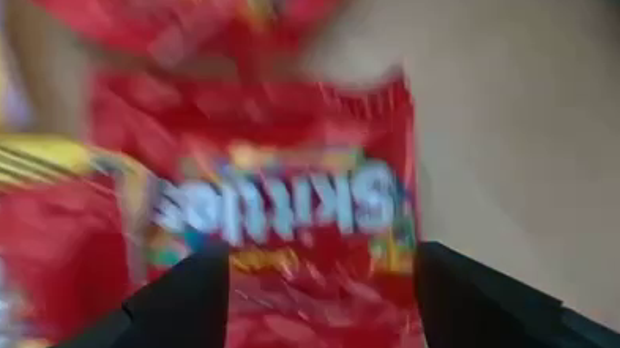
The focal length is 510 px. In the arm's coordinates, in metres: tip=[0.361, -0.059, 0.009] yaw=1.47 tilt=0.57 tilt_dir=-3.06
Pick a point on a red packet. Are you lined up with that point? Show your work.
Red packet: at (281, 235)
Spot straight below the gripper: (324, 255)
Offset right in the image ~ -0.011 m
Offset up in the image ~ 0.005 m
Image right, in the arm's axes = (cos(yaw), sin(yaw)) = (cos(1.47), sin(1.47)) = (0.101, 0.995)
Image up, in the arm's axes = (-sin(yaw), cos(yaw)) = (-0.995, 0.101)
Move = offset right * image right + offset up * image up = -0.011 * (0.101, 0.995) + 0.005 * (-0.995, 0.101) = (-0.006, -0.010) m
Goal = tip + move = (0.361, -0.059) + (-0.006, -0.010) = (0.355, -0.069) m
Distance to move = sqrt((-0.006)**2 + (-0.010)**2) = 0.012 m
Lined up (within 0.02 m)? 0.012 < 0.02, so yes
